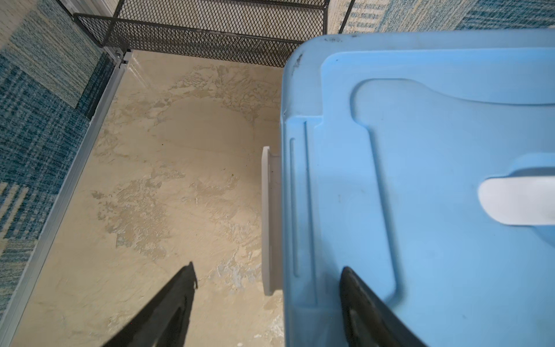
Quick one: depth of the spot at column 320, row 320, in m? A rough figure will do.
approximately 0.10 m
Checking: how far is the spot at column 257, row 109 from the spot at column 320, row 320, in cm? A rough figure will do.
approximately 30 cm
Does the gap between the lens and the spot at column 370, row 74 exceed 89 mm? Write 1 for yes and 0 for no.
1
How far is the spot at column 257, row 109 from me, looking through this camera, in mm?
approximately 341 mm
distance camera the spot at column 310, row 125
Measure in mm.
approximately 132 mm
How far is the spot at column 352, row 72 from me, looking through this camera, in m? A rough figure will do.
approximately 0.14 m
